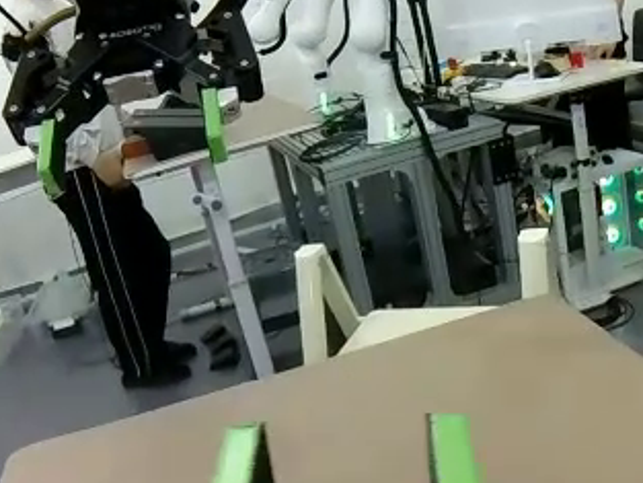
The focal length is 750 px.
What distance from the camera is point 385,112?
7.640 ft

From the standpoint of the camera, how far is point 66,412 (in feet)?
9.079

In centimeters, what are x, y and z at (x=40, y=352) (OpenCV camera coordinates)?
(-136.0, 52.8, 339.9)

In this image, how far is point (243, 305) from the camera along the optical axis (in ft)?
7.765

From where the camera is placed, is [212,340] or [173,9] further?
[212,340]

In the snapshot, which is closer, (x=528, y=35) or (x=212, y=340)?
(x=528, y=35)

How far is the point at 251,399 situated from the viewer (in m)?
0.715

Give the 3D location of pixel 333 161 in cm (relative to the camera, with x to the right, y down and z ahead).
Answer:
(3.7, -24.6, 228.0)

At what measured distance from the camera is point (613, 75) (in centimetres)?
239.8

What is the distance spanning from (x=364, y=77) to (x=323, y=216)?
2.994 ft

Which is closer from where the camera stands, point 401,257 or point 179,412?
point 179,412

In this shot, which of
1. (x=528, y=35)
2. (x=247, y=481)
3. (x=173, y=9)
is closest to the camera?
(x=247, y=481)

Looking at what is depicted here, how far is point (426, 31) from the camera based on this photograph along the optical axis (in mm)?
2841

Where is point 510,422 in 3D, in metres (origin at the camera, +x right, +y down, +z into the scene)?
(0.154, 0.148, 0.585)

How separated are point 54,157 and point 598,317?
248.2 cm

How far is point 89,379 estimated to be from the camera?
299.1 centimetres

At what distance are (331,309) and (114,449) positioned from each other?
0.702 m

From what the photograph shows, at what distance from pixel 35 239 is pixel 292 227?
1.383 meters

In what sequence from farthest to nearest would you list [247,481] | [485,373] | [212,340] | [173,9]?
1. [212,340]
2. [485,373]
3. [173,9]
4. [247,481]

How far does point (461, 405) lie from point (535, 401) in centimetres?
6.4

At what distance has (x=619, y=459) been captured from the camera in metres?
0.503

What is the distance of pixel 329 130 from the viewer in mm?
2663

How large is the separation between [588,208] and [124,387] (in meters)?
1.920
